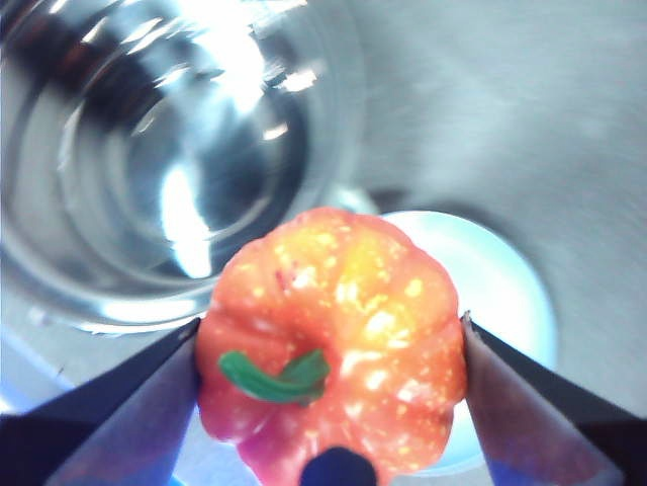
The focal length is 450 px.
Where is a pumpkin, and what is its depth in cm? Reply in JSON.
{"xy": [334, 344], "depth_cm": 11.0}
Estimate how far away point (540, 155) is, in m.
0.378
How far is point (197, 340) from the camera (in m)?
0.114
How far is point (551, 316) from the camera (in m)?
0.348
